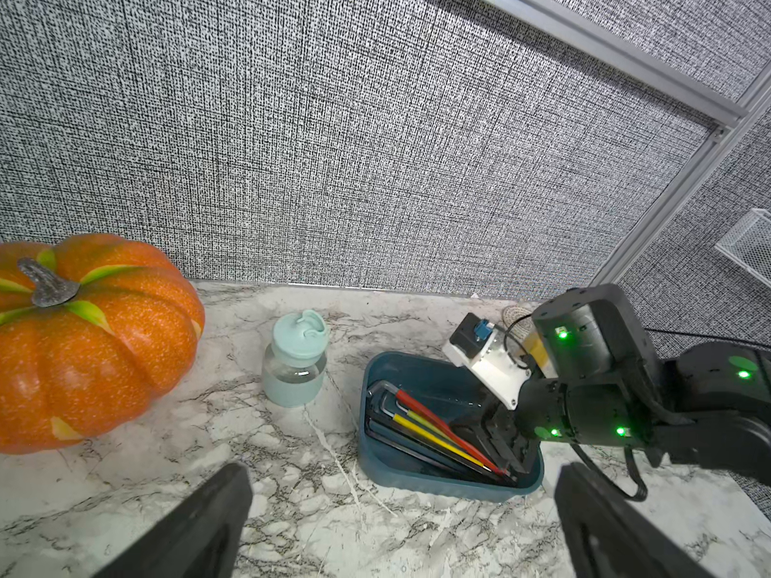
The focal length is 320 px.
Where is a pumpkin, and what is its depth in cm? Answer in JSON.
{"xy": [64, 330], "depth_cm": 27.7}
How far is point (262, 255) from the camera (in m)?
0.569
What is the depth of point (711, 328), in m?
0.659
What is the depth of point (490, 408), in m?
0.337
